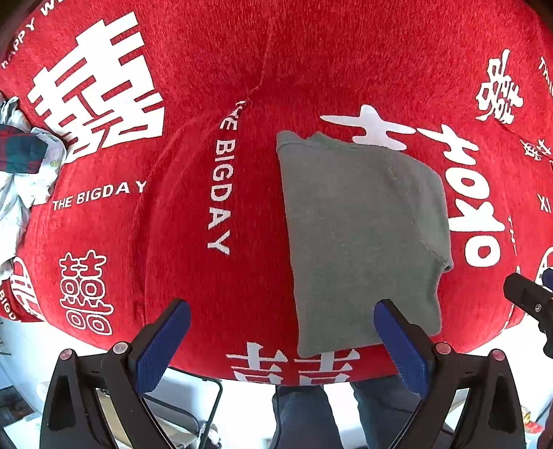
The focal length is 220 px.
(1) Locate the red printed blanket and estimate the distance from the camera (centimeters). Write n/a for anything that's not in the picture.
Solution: 214,79, 33 centimetres
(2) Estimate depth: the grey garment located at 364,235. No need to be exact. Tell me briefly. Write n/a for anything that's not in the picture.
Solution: I'd say 26 centimetres.
